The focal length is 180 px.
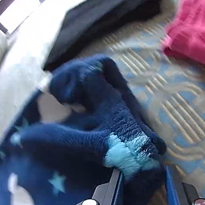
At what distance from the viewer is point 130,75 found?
0.242 metres

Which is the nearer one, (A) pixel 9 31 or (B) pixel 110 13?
(B) pixel 110 13

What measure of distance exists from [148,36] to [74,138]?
19.8 centimetres

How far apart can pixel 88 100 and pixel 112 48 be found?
0.518 ft

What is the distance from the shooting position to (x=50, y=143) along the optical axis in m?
0.168

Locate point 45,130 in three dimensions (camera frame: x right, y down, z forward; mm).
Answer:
(-58, 27, 177)

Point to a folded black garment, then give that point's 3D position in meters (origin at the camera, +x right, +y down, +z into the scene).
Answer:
[109, 12], at (0.006, -0.175, 0.326)

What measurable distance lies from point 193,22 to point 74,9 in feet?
1.246

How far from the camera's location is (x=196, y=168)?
133 millimetres

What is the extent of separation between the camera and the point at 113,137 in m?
0.140

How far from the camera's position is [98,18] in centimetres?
33.5

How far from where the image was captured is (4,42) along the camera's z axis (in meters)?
1.090

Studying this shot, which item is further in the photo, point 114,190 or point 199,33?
point 199,33

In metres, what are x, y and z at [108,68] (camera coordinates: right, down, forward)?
(0.005, -0.031, 0.170)

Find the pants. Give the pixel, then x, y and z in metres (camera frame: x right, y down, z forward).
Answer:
(86,127), at (-0.015, 0.022, 0.164)

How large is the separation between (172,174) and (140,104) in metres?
0.118

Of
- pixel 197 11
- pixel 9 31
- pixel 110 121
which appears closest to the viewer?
pixel 110 121

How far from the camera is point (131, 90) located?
0.226 meters

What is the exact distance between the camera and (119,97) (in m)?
0.161
